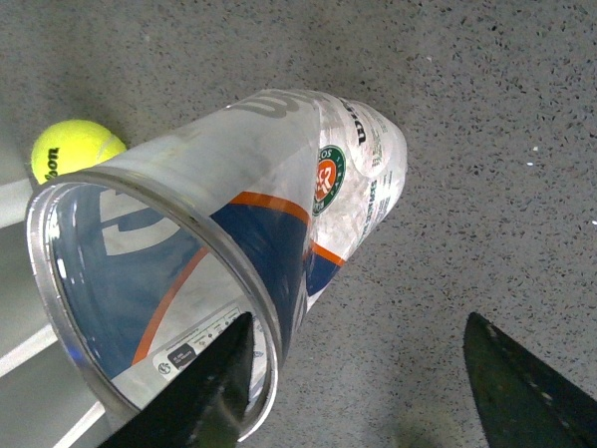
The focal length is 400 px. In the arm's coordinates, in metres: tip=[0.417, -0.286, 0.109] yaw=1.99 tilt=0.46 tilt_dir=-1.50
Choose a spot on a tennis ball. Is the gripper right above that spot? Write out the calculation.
Tennis ball: at (72, 145)
Where the gripper would land: (449, 187)
Error right in the picture: about -0.263 m
Error up in the picture: about 0.013 m
Picture right, in the arm's axes = (cos(yaw), sin(yaw)) = (cos(1.99), sin(1.99)) = (-0.407, 0.913)
Picture up, in the arm's axes = (-sin(yaw), cos(yaw)) = (-0.913, -0.407)
Move = error right * picture right + error up * picture up = -0.263 * (-0.407, 0.913) + 0.013 * (-0.913, -0.407) = (0.095, -0.245) m
New position = tip + move = (0.417, -0.286) + (0.095, -0.245) = (0.512, -0.531) m
Distance to move = sqrt(0.095^2 + (-0.245)^2) = 0.263 m
Lined up (within 0.02 m)? 0.263 >= 0.02, so no
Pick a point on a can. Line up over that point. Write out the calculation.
Can: at (235, 214)
Where the gripper would land: (449, 187)
Error right in the picture: about -0.027 m
Error up in the picture: about 0.030 m, ignoring height (the point only appears below the landing spot because of the viewpoint)
Picture right, in the arm's axes = (cos(yaw), sin(yaw)) = (cos(1.99), sin(1.99)) = (-0.407, 0.913)
Picture up, in the arm's axes = (-sin(yaw), cos(yaw)) = (-0.913, -0.407)
Move = error right * picture right + error up * picture up = -0.027 * (-0.407, 0.913) + 0.030 * (-0.913, -0.407) = (-0.016, -0.037) m
New position = tip + move = (0.417, -0.286) + (-0.016, -0.037) = (0.401, -0.323) m
Distance to move = sqrt((-0.016)^2 + (-0.037)^2) = 0.040 m
Lined up before the move (within 0.02 m)? 0.040 >= 0.02, so no
